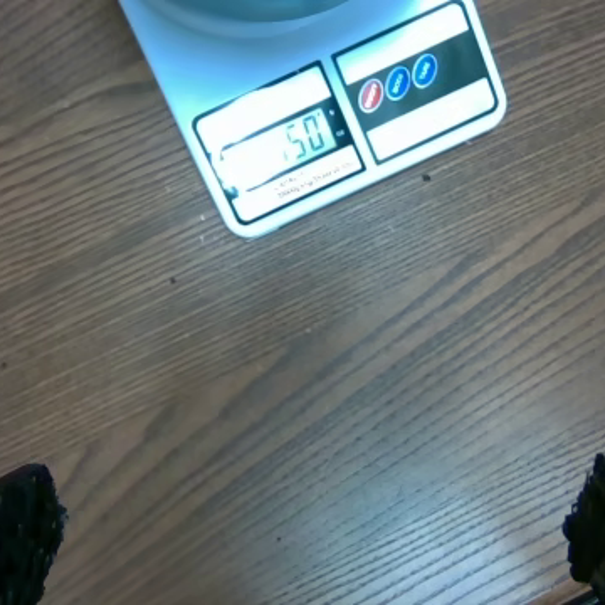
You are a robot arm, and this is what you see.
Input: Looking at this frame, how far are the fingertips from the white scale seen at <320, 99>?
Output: 21.2cm
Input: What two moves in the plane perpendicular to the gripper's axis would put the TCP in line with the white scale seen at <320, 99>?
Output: 0.3cm left, 4.5cm up
